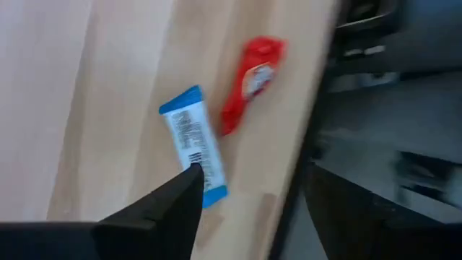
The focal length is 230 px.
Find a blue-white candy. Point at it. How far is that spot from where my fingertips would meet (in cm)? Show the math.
Where the fingertips would meet: at (254, 173), depth ≈ 11.0 cm
Blue-white candy: at (193, 156), depth ≈ 18.3 cm
Forward = object depth - fingertip depth = 18.3 - 11.0 = 7.3 cm
Right of the fingertips ≈ -4.1 cm
Down from the fingertips ≈ 0.0 cm
Straight-line distance = √(forward² + right² + down²) = √(7.3² + (-4.1)² + 0.0²) = 8.4 cm
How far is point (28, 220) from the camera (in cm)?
15.5
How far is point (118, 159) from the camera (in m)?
0.17
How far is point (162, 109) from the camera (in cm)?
17.5
